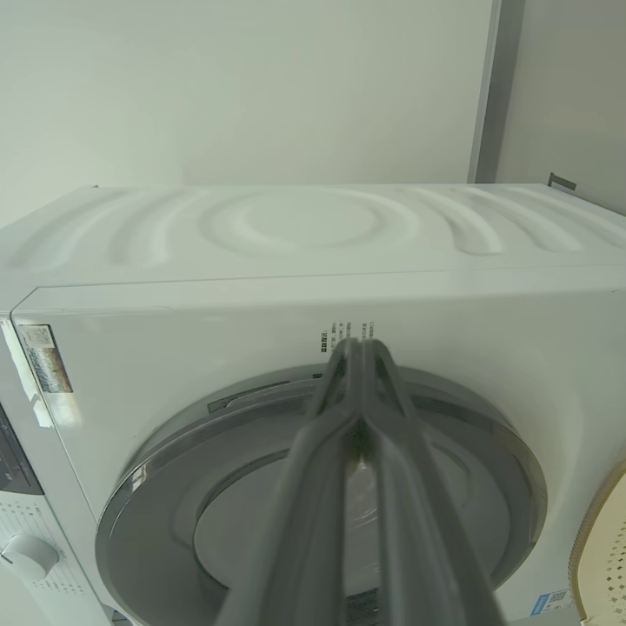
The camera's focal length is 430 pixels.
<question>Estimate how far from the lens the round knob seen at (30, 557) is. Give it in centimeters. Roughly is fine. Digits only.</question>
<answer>39</answer>
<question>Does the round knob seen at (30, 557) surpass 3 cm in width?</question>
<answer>Yes.</answer>
